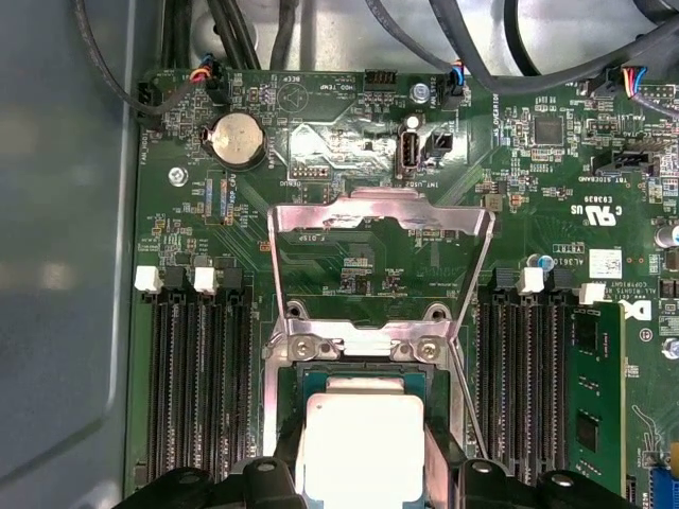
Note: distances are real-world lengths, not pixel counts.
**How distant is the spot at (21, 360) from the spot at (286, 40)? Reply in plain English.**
Around 6.1in.

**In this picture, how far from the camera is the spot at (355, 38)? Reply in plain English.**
Looks like 7.2in.

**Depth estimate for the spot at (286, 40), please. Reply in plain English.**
7.2in or so.

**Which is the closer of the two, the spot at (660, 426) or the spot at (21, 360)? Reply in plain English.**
The spot at (21, 360) is the nearer one.

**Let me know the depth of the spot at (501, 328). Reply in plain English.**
Approximately 6.3in.

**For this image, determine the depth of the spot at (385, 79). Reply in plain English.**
Estimated at 6.4in.

